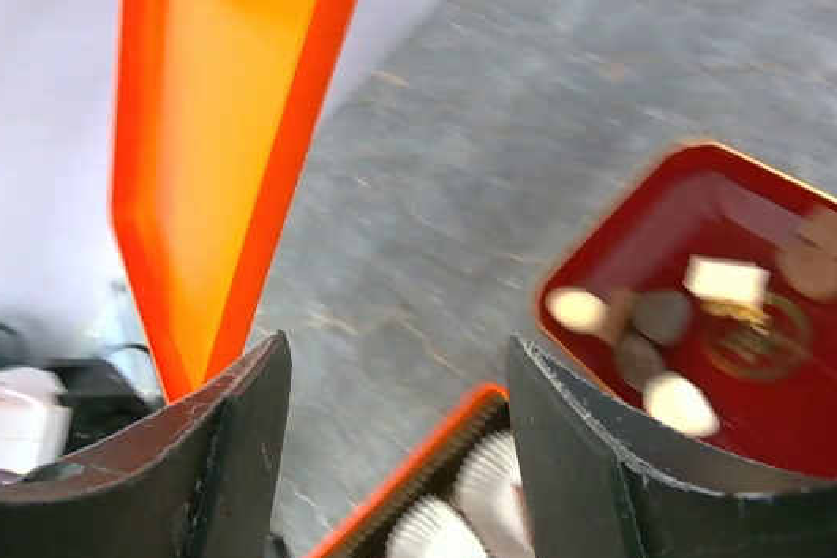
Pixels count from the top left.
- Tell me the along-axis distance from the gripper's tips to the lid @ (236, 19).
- Approx. 0.174 m
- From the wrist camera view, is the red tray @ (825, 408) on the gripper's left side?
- No
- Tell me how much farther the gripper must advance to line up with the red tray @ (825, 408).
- Approx. 0.068 m
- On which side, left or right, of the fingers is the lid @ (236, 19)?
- Left
